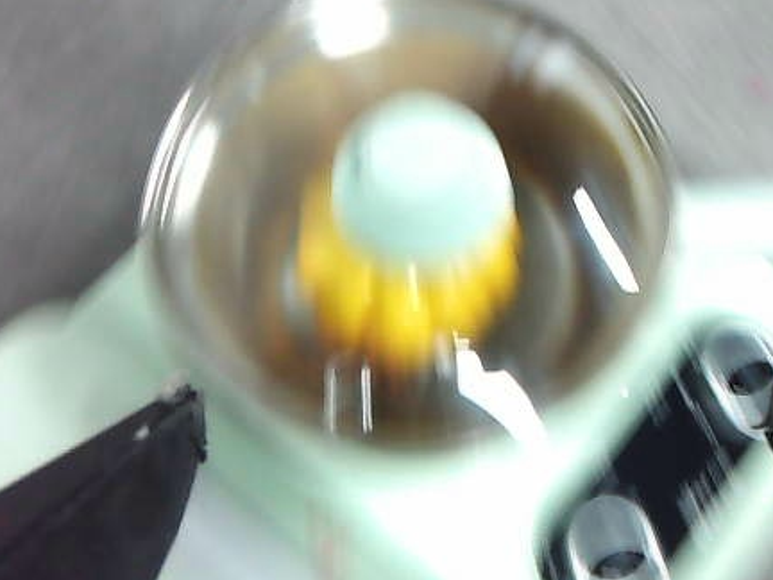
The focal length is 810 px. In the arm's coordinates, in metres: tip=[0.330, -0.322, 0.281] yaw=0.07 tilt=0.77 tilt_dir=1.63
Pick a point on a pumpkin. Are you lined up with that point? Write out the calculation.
Pumpkin: pixel (396, 301)
Going straight down, the gripper lands at: (487, 501)
Gap right in the image ≈ -0.027 m
Gap up in the image ≈ 0.049 m
Image right, in the arm's axes = (cos(yaw), sin(yaw)) = (cos(0.07), sin(0.07)) = (0.998, 0.070)
Image up, in the arm's axes = (-sin(yaw), cos(yaw)) = (-0.070, 0.998)
Move = gap right × image right + gap up × image up = -0.027 × (0.998, 0.070) + 0.049 × (-0.070, 0.998) = (-0.030, 0.047) m
Target = tip + move = (0.330, -0.322) + (-0.030, 0.047) = (0.300, -0.275) m
Distance to move = √((-0.030)² + 0.047²) = 0.056 m
Lined up (within 0.02 m)? 0.056 ≥ 0.02, so no
